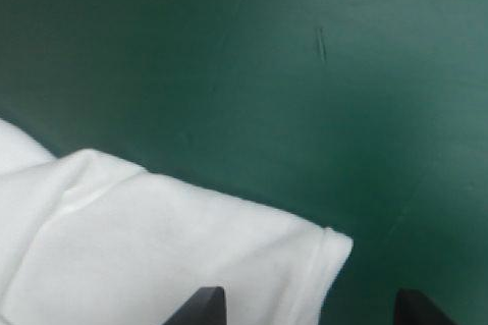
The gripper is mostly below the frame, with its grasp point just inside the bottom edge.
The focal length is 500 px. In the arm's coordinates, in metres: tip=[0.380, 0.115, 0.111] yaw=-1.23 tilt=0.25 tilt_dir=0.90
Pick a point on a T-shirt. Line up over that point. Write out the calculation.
T-shirt: at (132, 236)
Spot straight below the gripper: (316, 300)
Error right in the picture ≈ -0.054 m
Error up in the picture ≈ 0.015 m
Picture right, in the arm's axes = (cos(yaw), sin(yaw)) = (cos(-1.23), sin(-1.23)) = (0.334, -0.942)
Picture up, in the arm's axes = (-sin(yaw), cos(yaw)) = (0.942, 0.334)
Move = error right · picture right + error up · picture up = -0.054 · (0.334, -0.942) + 0.015 · (0.942, 0.334) = (-0.004, 0.056) m
Goal = tip + move = (0.380, 0.115) + (-0.004, 0.056) = (0.376, 0.171) m
Length of the move = √((-0.004)² + 0.056²) = 0.056 m
Lined up already (within 0.02 m)? 0.056 ≥ 0.02, so no
